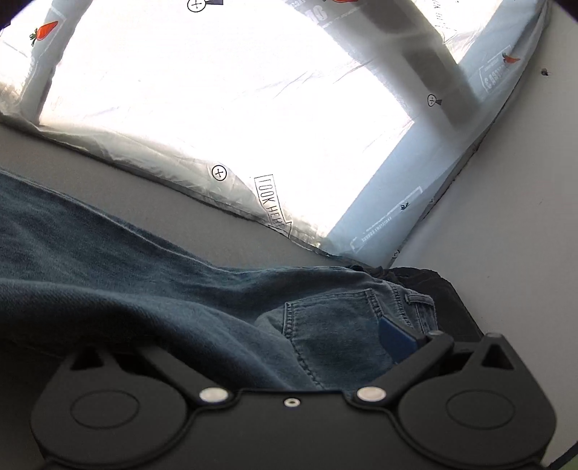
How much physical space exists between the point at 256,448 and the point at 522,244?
0.636 metres

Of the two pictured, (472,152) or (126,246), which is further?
(472,152)

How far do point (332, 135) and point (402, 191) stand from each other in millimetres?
215

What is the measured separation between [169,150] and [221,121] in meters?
0.102

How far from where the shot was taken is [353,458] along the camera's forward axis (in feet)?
0.122

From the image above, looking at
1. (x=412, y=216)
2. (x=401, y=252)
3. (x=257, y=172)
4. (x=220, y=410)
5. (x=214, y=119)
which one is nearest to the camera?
(x=220, y=410)

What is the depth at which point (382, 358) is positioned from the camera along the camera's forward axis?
0.824ft

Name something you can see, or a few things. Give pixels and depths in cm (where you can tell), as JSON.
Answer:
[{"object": "dark garment", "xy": [444, 300], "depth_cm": 45.1}, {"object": "white wall", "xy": [506, 217], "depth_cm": 47.2}, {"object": "back pocket", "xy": [332, 322], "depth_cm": 26.0}, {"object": "jeans", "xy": [152, 289]}]

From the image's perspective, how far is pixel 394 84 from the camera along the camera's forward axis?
0.408 metres

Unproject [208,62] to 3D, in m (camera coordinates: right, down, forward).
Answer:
(-0.129, -0.278, 0.311)

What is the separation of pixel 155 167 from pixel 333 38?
361mm

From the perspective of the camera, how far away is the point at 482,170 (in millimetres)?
545

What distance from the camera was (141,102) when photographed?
1.038ft

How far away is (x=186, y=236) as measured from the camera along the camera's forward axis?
32.5 cm

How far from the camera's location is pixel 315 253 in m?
0.562

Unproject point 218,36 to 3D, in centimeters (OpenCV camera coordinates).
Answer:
(-11.2, -31.1, 28.6)

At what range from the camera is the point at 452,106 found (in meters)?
0.461
